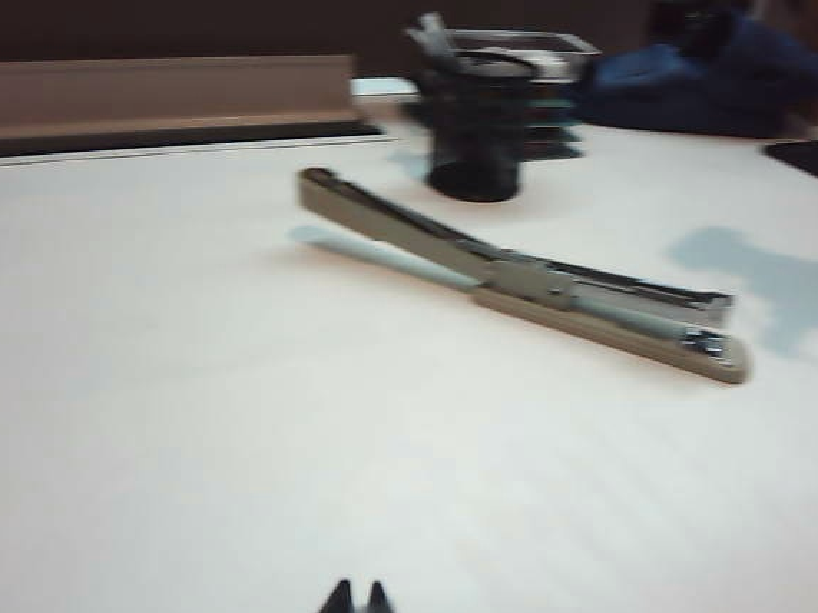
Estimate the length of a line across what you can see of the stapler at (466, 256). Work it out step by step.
Actual size ≈ 28.6 cm
Endpoints: (302, 205), (740, 342)
Apparent size = sqrt((740 - 302)^2 + (342 - 205)^2) = 459 px
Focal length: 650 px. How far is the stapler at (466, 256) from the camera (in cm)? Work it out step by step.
Depth = focal length * actual size / apparent size = 650 * 28.6 / 459 = 40.5 cm
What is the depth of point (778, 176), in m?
0.637
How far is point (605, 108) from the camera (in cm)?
73.1
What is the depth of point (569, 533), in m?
0.266
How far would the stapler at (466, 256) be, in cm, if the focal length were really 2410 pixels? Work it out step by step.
Depth = focal length * actual size / apparent size = 2410 * 28.6 / 459 = 150.2 cm
